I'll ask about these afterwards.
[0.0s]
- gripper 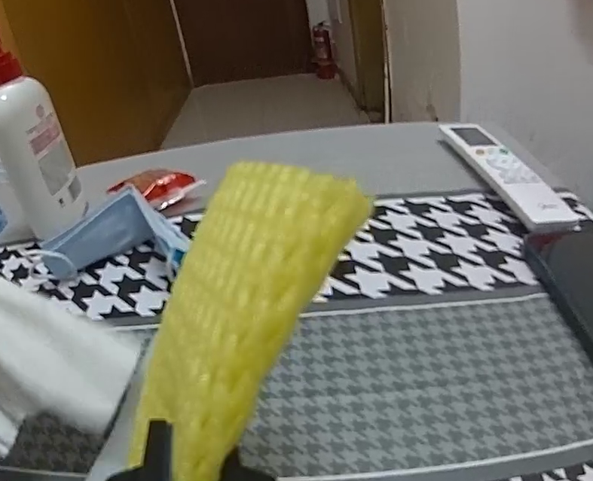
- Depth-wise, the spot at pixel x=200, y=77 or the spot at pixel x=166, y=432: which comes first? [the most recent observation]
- the spot at pixel x=166, y=432
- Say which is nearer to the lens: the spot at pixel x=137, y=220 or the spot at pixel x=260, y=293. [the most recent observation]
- the spot at pixel x=260, y=293
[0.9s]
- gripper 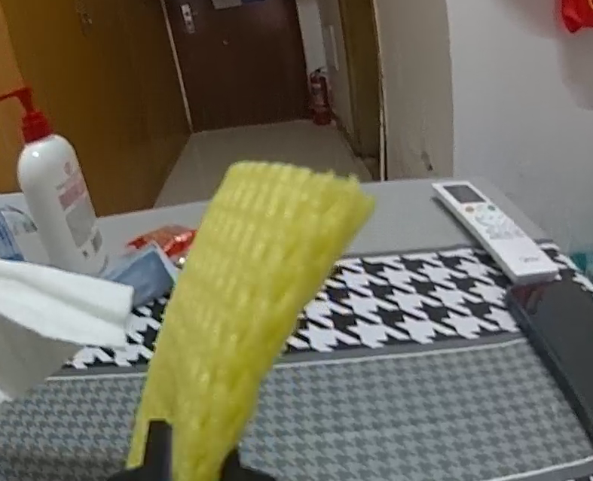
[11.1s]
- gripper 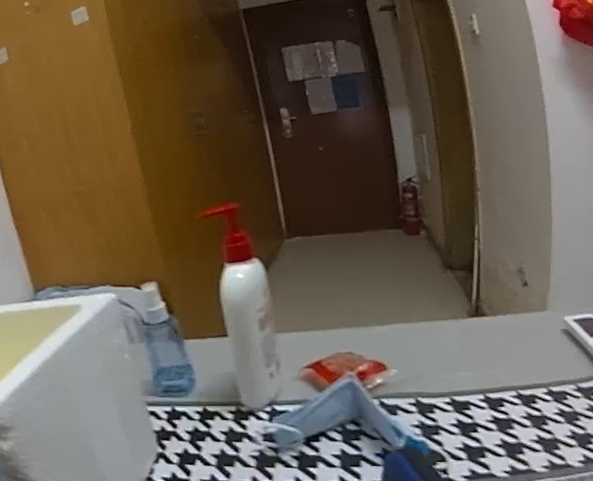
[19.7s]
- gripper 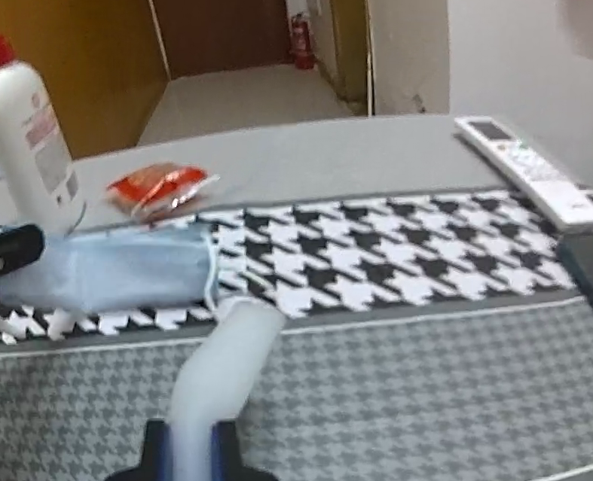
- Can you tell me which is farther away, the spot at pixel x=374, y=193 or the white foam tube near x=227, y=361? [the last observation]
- the spot at pixel x=374, y=193
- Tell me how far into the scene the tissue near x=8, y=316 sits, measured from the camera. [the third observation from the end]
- 0.135 m
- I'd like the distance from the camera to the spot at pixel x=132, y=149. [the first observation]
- 2.155 m
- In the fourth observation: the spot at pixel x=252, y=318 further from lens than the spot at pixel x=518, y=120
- no
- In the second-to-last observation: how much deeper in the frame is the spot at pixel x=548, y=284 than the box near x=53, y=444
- 1.081 m
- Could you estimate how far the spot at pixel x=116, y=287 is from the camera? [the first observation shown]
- 0.305 m
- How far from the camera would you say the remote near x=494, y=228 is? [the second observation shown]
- 0.405 m
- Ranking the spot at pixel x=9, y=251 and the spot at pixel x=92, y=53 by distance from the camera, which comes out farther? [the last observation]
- the spot at pixel x=92, y=53
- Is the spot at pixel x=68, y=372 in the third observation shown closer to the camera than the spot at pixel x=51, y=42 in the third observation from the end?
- yes
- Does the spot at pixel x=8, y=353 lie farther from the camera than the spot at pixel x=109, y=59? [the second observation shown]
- no
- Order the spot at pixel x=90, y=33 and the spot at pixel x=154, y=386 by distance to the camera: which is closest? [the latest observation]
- the spot at pixel x=154, y=386
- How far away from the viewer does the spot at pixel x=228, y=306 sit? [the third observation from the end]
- 0.090 m
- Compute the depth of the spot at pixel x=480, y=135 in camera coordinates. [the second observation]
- 1.294 m
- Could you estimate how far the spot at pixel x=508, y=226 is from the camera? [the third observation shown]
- 1.671 m
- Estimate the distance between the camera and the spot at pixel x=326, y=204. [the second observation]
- 0.083 m
